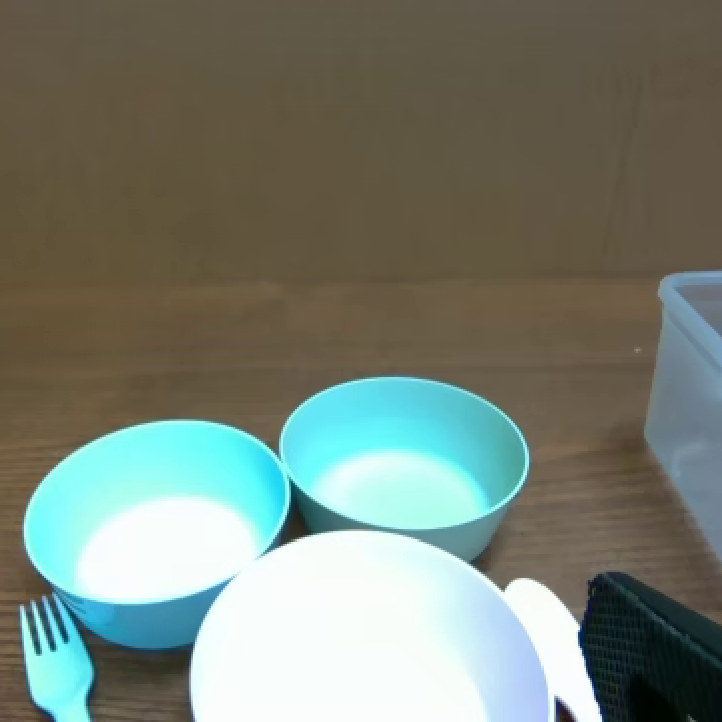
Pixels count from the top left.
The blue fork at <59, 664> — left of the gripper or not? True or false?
true
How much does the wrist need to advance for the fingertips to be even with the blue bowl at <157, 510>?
20.6 cm
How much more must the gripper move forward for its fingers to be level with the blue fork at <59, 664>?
11.5 cm
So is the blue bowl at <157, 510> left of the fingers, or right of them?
left
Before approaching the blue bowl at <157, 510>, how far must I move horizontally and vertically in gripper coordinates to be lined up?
5.9 cm to the left / 15.1 cm down
